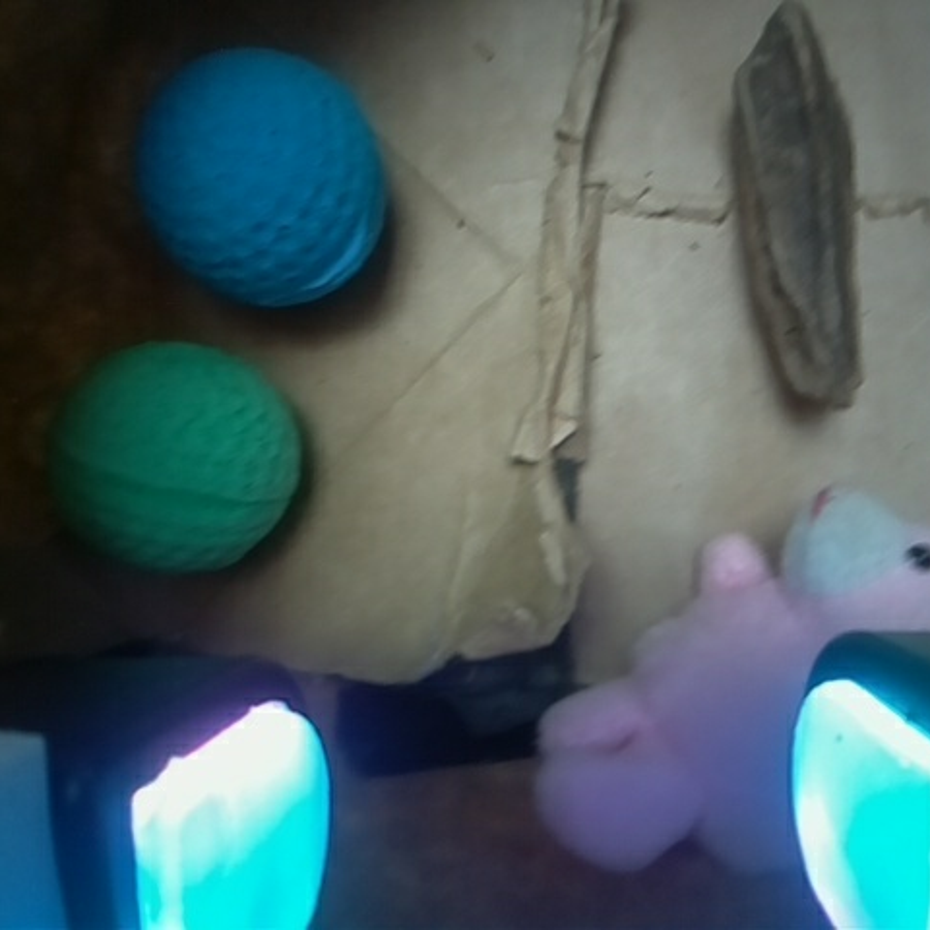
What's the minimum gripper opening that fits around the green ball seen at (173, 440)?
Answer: about 3.9 centimeters
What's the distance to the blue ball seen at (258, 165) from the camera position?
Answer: about 9.3 centimeters
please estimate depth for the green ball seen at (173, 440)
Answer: about 9.8 centimeters
